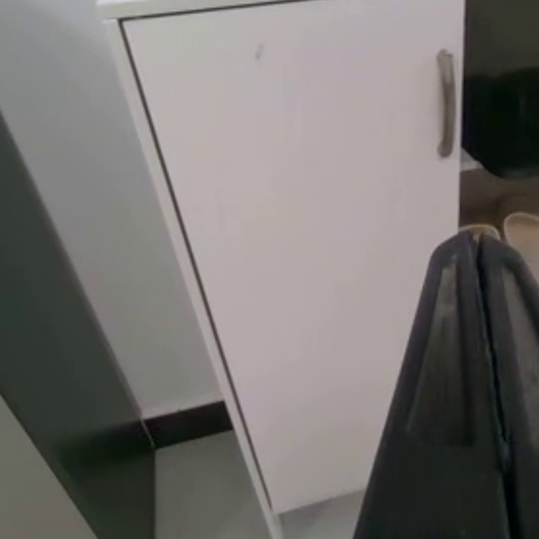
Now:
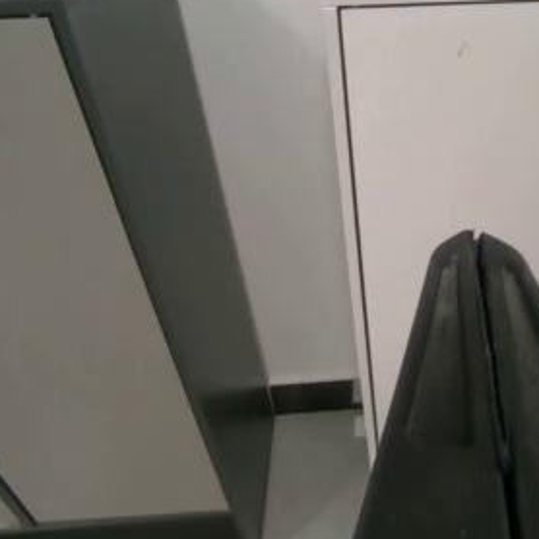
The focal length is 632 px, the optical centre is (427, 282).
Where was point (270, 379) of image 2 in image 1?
[143, 412]
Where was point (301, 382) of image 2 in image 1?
[179, 410]
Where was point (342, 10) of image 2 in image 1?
[124, 22]
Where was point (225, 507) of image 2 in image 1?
out of view
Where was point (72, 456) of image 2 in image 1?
out of view
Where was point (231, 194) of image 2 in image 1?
[62, 227]
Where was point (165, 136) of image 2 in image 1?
out of view
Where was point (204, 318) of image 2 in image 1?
[46, 362]
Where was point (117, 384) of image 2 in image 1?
out of view
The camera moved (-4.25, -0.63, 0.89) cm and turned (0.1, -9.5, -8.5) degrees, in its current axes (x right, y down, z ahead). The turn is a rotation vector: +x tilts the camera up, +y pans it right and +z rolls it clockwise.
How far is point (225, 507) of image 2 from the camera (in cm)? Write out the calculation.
In image 1: out of view, so can't triangulate
Estimated depth ≈ 74.1 cm
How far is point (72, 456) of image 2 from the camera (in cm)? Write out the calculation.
In image 1: out of view, so can't triangulate
Estimated depth ≈ 65.7 cm
